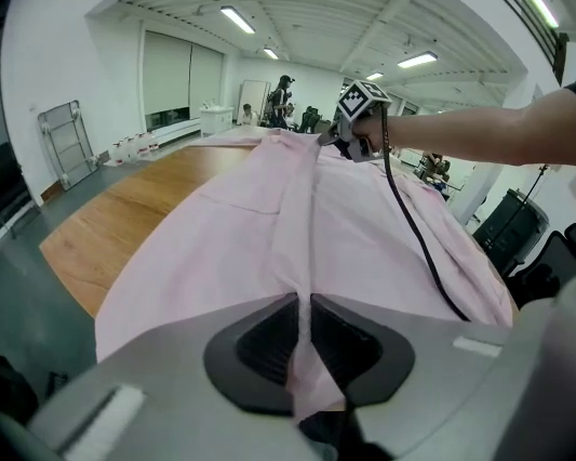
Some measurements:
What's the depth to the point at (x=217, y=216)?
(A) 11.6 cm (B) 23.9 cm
B
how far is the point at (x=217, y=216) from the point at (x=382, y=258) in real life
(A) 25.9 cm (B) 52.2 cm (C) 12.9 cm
A
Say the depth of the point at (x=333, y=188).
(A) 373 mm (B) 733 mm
A
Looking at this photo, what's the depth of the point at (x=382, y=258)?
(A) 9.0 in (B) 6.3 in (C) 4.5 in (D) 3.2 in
A
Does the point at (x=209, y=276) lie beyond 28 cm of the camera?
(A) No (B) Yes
A
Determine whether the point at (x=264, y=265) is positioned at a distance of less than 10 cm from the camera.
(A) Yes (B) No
B
